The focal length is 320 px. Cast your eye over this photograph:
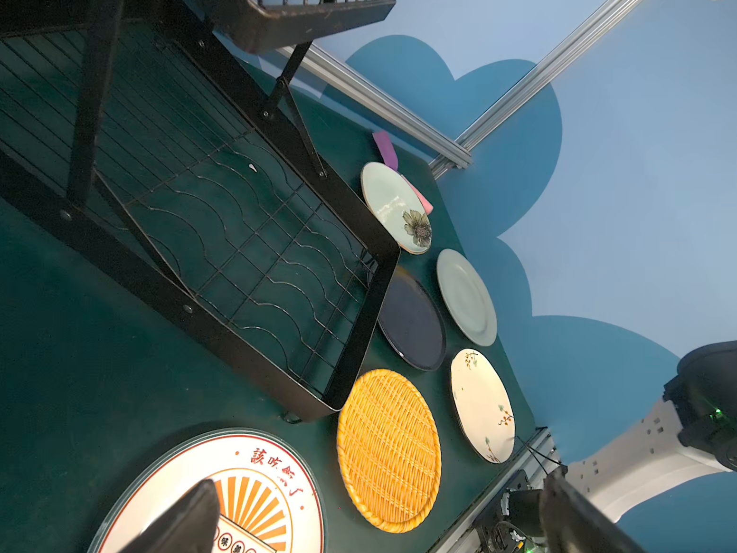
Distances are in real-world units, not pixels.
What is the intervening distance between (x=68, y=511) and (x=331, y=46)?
64.1 cm

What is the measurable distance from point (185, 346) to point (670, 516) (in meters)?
0.919

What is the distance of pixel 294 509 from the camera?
28.6cm

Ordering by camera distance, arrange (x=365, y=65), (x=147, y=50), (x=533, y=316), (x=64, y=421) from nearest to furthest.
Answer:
(x=64, y=421) < (x=147, y=50) < (x=365, y=65) < (x=533, y=316)

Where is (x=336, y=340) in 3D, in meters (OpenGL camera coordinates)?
(-0.041, -0.080, -0.408)

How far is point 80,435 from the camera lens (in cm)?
22.6

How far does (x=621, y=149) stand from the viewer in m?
0.693

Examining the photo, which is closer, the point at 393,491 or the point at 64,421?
the point at 64,421

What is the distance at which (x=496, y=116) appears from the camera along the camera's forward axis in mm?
855

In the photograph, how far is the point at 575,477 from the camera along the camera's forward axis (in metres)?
0.402

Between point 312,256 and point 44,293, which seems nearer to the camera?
point 44,293

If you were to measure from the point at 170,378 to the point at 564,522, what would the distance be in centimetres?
30.2

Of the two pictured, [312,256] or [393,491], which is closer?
[393,491]

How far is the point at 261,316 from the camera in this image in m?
0.354

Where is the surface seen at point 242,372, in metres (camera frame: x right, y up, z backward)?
(-0.114, -0.082, -0.287)

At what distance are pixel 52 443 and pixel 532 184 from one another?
3.022 ft

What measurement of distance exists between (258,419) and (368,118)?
0.608m

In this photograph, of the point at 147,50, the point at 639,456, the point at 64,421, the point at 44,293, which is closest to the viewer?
the point at 64,421

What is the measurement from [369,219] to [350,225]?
0.034 m

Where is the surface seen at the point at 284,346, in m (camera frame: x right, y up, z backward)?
(-0.094, -0.074, -0.355)

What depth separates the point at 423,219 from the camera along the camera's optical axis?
0.711 meters

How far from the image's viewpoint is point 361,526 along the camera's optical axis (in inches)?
12.92

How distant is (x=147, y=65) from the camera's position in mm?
397
